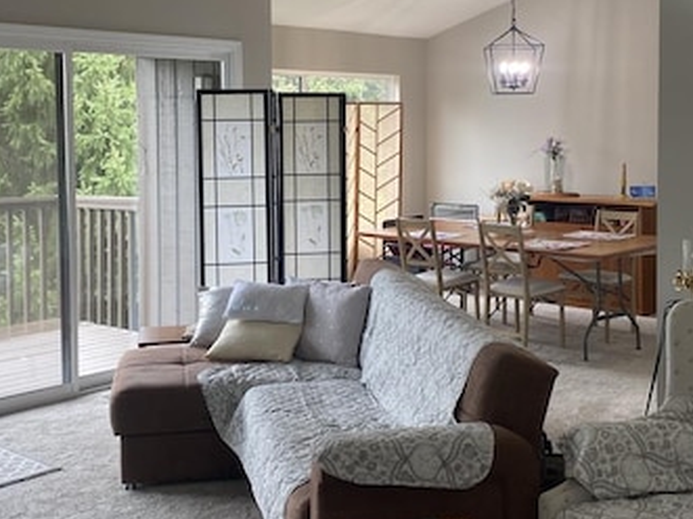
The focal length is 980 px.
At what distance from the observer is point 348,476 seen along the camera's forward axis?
8.89 feet

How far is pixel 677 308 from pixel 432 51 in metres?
6.37

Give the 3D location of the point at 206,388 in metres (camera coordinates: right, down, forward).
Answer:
(-0.56, 0.51, 4.00)

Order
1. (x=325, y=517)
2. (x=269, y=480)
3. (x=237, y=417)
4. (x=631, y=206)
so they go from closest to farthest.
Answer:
1. (x=325, y=517)
2. (x=269, y=480)
3. (x=237, y=417)
4. (x=631, y=206)

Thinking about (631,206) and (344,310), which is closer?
(344,310)

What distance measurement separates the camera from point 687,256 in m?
4.41

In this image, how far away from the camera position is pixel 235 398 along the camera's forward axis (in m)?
3.99

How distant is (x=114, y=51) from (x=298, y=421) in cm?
269

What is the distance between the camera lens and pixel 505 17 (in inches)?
342

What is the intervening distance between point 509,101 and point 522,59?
1.13m

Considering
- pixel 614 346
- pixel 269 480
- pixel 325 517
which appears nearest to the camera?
pixel 325 517

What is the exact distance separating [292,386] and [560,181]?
16.5 ft

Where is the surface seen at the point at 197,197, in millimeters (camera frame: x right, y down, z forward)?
(-869, -365, 5771)

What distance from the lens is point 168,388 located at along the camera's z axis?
4002 millimetres

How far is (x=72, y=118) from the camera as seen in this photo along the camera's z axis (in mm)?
5230

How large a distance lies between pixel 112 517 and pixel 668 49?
3104 millimetres

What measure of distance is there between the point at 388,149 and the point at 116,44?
4277 mm

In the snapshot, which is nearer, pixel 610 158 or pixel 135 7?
pixel 135 7

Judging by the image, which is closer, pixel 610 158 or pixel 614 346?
pixel 614 346

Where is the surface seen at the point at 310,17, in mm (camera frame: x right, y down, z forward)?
(-294, -1993, 7990)

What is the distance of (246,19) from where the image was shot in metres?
5.91

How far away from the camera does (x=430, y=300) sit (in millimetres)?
3908

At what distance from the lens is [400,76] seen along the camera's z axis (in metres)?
9.20
